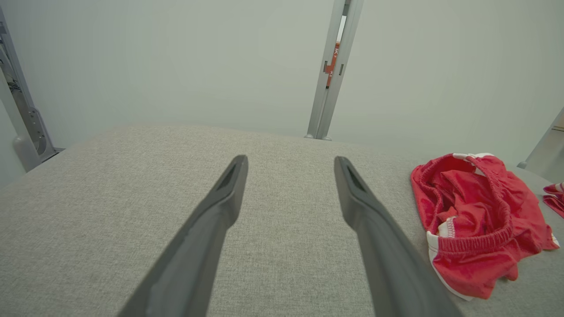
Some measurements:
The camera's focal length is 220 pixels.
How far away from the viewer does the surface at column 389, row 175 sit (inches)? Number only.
14.7
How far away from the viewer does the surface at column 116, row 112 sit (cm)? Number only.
75.4
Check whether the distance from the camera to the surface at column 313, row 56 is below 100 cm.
yes
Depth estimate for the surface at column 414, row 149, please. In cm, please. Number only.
85.6
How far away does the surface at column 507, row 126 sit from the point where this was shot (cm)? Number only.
81.7
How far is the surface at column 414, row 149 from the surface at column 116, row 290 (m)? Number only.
0.965
